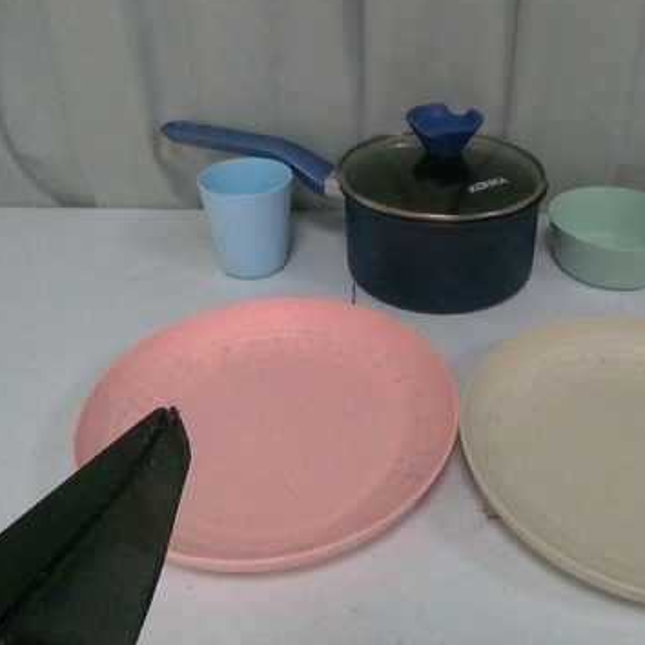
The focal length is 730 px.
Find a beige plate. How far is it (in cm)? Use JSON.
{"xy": [622, 434], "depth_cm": 45.6}
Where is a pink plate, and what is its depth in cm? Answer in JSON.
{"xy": [317, 407], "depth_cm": 48.6}
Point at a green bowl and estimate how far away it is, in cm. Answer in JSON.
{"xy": [638, 234], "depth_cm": 66.2}
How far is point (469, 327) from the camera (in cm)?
56.8
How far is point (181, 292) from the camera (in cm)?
59.9
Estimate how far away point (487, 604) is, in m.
0.36
